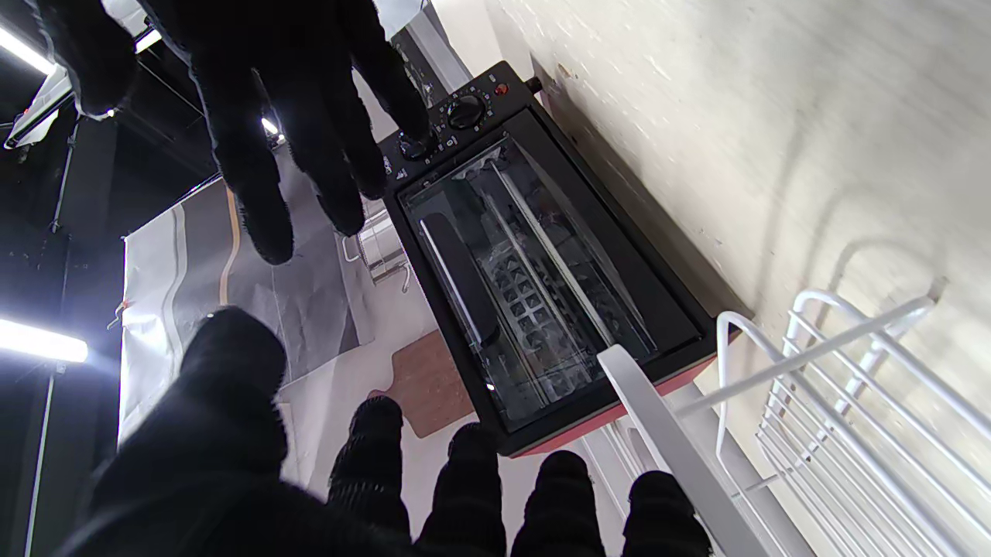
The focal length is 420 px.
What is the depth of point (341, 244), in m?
0.847
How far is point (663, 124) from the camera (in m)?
0.276
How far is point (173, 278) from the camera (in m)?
1.122
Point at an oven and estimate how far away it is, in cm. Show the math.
Position in the image: (548, 283)
Edges: (435, 315), (615, 203)
Size in the image = √((615 − 435)² + (315 − 203)²) = 212 px
True size ≈ 16.8 cm
Depth = focal length × true size / size in the image = 420 × 16.8 / 212 = 33.3 cm
